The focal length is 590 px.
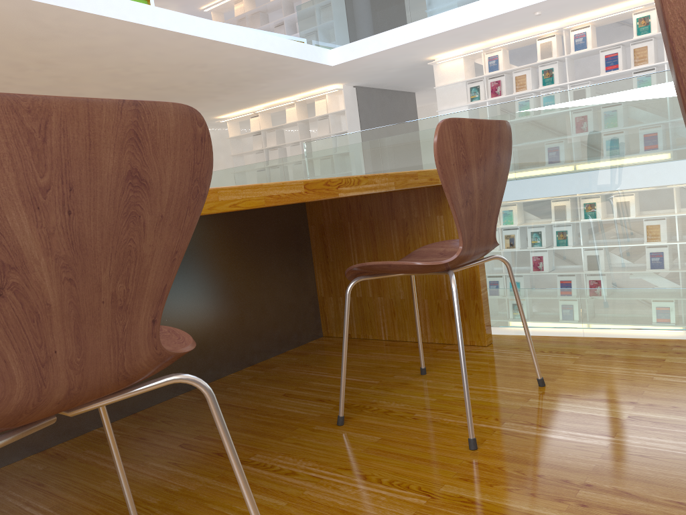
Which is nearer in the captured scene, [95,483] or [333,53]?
[95,483]

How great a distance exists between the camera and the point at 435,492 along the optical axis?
3.59 ft

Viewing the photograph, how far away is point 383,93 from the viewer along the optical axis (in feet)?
34.1

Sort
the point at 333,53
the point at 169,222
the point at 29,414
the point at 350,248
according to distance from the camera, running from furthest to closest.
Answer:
the point at 333,53 > the point at 350,248 > the point at 169,222 > the point at 29,414

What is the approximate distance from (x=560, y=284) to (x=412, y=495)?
43.5 inches

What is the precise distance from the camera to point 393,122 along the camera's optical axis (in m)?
10.6

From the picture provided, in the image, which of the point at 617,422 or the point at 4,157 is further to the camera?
the point at 617,422

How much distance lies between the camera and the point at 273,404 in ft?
5.57

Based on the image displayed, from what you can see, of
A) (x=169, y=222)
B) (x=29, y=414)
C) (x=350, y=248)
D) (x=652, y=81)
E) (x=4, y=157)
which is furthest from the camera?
(x=350, y=248)

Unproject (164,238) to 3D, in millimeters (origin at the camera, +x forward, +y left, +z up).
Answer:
(696, 209, 22)

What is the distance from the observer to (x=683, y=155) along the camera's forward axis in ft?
5.63

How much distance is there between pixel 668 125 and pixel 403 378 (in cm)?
107

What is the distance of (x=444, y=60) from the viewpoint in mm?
8226

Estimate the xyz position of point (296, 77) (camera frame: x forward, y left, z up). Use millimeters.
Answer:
(8537, 669, 2585)

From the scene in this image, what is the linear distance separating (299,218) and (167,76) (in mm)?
6429

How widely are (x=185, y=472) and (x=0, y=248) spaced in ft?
2.97

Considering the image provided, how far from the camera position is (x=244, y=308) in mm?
2123

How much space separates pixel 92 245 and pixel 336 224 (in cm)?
172

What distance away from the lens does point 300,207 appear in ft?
7.78

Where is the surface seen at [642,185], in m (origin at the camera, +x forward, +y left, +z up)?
(1.79, -0.90, 0.22)

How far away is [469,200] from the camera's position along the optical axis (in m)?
1.32

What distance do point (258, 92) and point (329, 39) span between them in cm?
163
